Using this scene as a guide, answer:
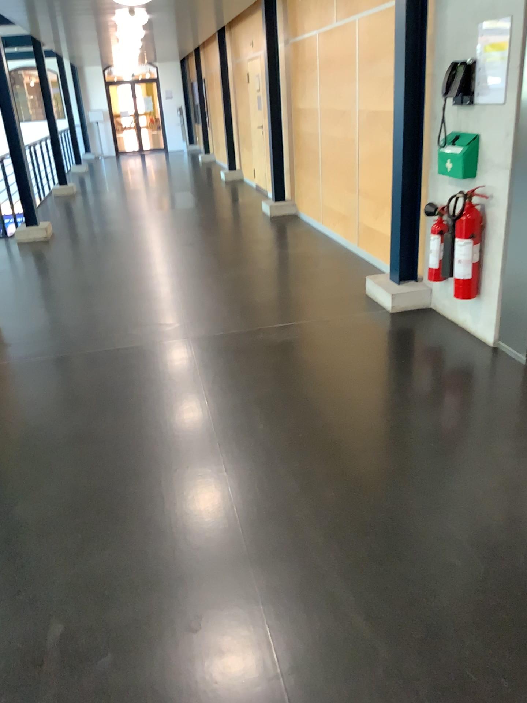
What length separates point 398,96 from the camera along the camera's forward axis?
4.07 metres

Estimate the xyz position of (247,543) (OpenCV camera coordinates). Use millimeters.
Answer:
(-56, 731, 2143)

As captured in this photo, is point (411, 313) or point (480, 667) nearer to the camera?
point (480, 667)

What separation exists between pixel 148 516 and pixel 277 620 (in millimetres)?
729

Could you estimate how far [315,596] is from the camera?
190 centimetres

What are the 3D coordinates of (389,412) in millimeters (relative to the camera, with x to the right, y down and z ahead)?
(643, 344, 2955)

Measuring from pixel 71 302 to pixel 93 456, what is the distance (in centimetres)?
243

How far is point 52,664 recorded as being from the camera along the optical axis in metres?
1.73

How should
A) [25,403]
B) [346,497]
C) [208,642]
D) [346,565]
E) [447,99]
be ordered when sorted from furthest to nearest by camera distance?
[447,99], [25,403], [346,497], [346,565], [208,642]

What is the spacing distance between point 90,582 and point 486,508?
1.47 metres

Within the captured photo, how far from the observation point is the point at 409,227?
4223mm

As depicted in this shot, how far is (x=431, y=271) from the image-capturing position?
4.03 m

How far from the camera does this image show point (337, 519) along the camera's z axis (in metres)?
2.23

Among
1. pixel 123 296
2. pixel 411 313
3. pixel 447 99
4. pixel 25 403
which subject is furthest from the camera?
pixel 123 296

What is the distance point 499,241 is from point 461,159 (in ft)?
1.79

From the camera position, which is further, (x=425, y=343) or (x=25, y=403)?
(x=425, y=343)

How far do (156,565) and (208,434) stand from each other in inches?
34.2

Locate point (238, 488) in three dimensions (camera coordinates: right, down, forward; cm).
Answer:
(-10, 60, 244)

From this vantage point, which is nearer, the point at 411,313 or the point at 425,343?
the point at 425,343

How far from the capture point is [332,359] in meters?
3.57

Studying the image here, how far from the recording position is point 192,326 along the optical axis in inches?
166

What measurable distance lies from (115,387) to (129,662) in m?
1.87

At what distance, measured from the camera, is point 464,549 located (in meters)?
2.05
